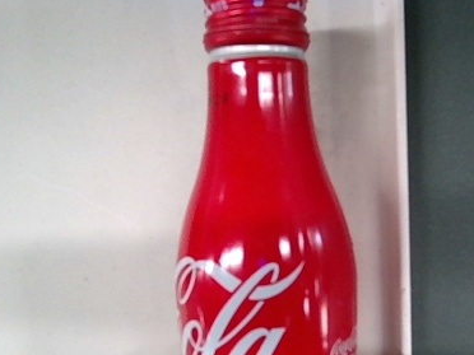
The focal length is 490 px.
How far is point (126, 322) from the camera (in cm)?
18.9
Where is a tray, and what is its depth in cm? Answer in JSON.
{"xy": [46, 60], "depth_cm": 18.5}
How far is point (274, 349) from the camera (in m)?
0.116
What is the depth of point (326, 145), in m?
0.175
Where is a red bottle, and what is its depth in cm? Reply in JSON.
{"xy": [264, 269], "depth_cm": 11.5}
